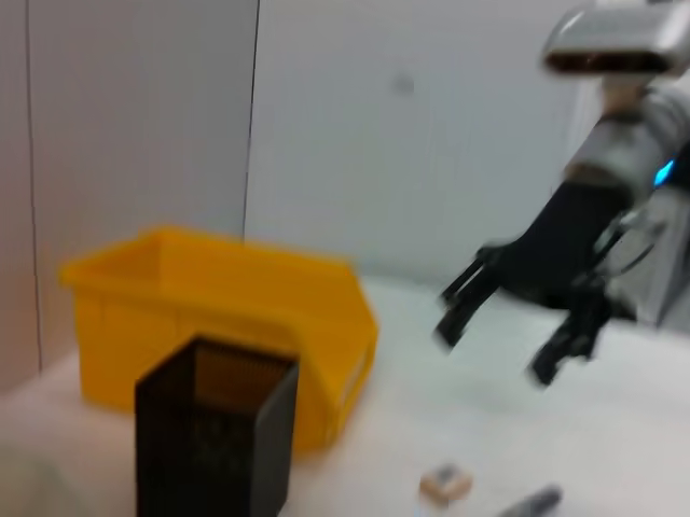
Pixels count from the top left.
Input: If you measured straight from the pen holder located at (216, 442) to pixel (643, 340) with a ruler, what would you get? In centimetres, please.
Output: Straight line: 58.5 cm.
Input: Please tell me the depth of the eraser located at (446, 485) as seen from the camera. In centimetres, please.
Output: Estimated at 45.5 cm.
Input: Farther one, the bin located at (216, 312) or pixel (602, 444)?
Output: That would be pixel (602, 444).
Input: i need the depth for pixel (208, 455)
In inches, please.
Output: I'd estimate 14.1 in.
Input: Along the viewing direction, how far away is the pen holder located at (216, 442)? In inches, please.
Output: Its depth is about 13.9 in.
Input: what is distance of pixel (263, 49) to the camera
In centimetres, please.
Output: The camera is 83.5 cm from pixel (263, 49).
